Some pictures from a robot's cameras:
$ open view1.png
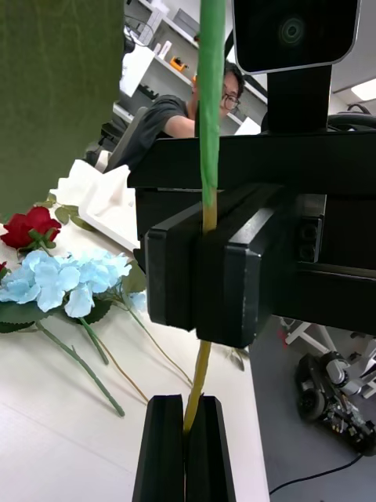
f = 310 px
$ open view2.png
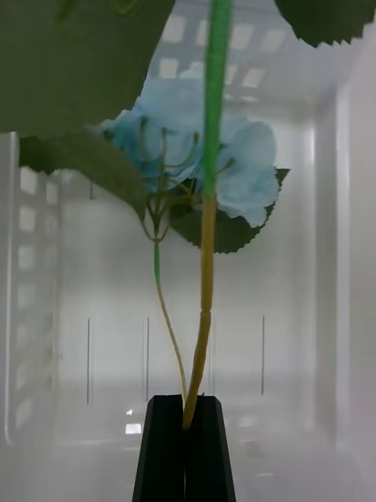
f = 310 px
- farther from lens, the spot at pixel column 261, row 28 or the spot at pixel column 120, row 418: the spot at pixel column 120, row 418
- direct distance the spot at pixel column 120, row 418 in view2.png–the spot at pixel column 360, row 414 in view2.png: 0.24 metres
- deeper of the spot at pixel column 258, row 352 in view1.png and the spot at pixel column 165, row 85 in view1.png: the spot at pixel column 165, row 85 in view1.png
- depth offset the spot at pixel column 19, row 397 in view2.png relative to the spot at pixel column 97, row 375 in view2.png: -0.07 metres
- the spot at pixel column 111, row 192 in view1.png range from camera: 0.88 metres
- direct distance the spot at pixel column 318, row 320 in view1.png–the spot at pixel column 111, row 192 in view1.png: 0.84 metres
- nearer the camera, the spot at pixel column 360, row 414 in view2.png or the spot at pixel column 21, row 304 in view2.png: the spot at pixel column 21, row 304 in view2.png
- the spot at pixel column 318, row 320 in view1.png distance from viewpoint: 0.11 metres
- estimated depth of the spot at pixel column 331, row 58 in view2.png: 0.24 metres
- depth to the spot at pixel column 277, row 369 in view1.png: 2.33 metres
